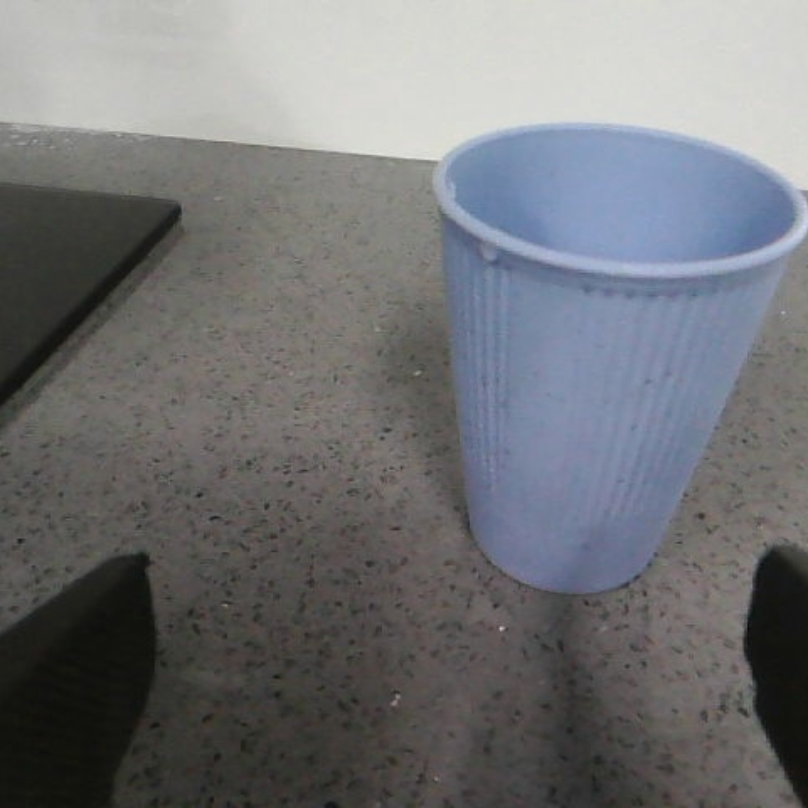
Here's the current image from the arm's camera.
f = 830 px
For the pale blue ribbed cup at [566, 433], the width is 6.7 centimeters.
The span of the pale blue ribbed cup at [566, 433] along its longest direction is 11.1 centimeters.
The camera sees the pale blue ribbed cup at [566, 433] at a depth of 17.2 centimeters.
